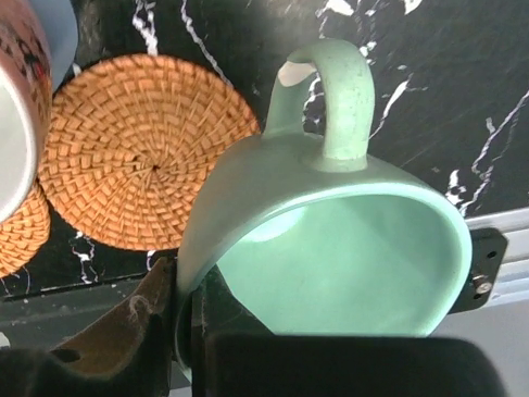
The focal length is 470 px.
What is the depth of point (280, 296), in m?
0.174
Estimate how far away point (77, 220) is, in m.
0.239
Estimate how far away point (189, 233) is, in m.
0.133
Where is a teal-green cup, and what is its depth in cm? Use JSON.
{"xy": [335, 240], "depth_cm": 17.4}
